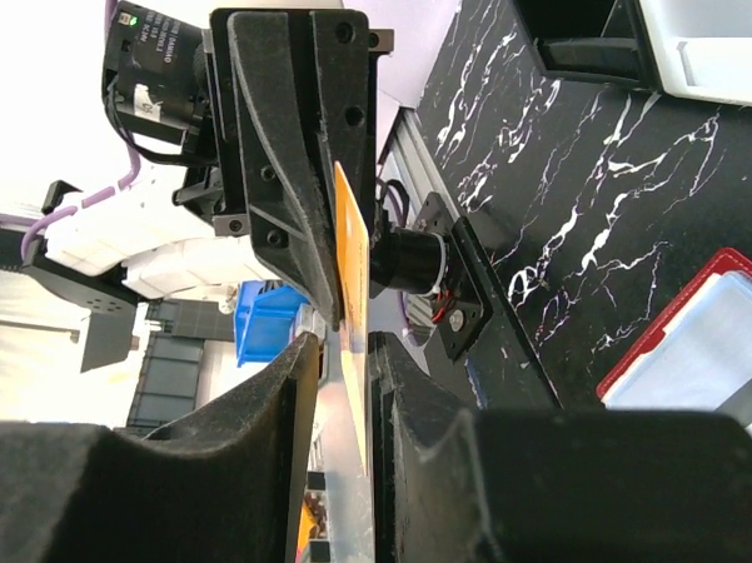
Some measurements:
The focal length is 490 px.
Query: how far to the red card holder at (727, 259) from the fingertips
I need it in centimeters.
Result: 19.1 centimeters
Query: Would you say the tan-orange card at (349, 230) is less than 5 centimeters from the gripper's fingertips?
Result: yes
